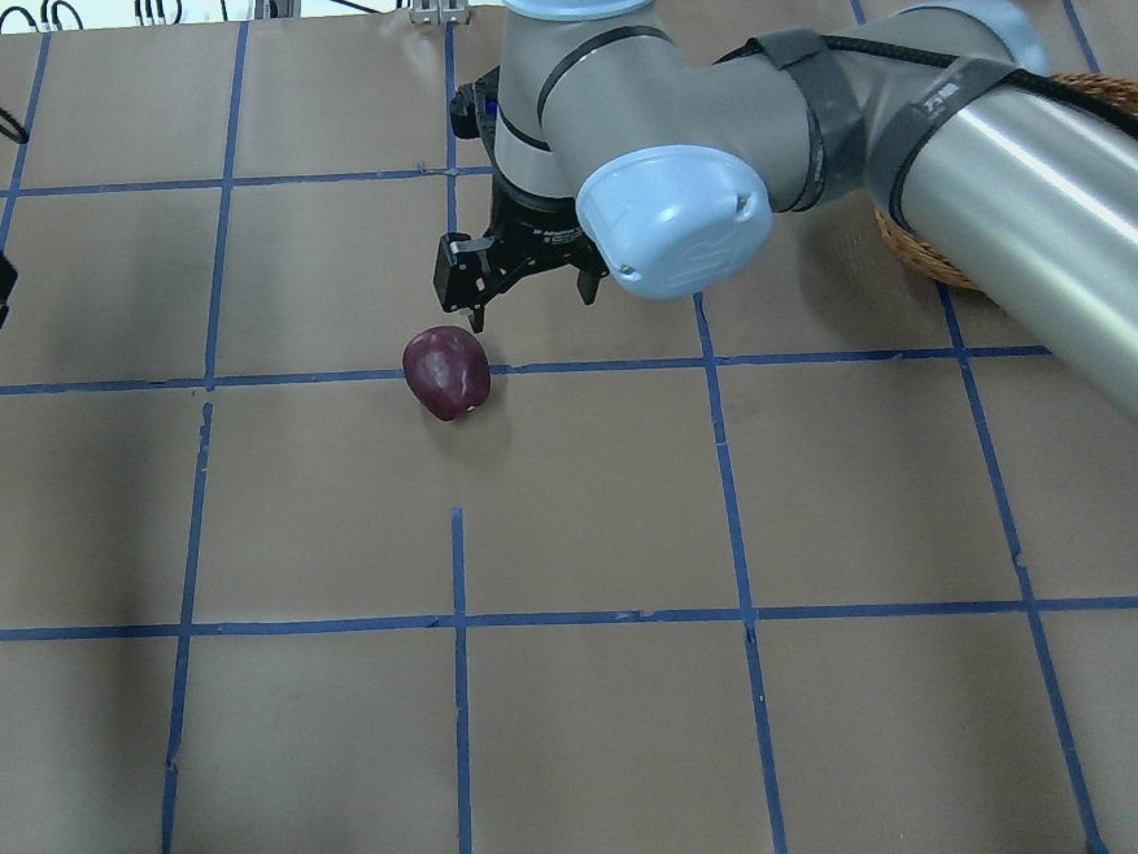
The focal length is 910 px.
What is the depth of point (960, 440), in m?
0.83
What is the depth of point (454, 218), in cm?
95.5
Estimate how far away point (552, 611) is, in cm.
78.3
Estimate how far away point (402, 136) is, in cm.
100.4
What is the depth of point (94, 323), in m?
0.94
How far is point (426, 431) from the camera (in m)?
0.86
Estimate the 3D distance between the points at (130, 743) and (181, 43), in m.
0.78
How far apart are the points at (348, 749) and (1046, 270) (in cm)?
61.1
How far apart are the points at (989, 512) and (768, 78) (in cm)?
57.9
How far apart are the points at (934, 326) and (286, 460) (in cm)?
63.5
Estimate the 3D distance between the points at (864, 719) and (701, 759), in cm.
13.8
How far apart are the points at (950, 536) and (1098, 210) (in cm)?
55.7
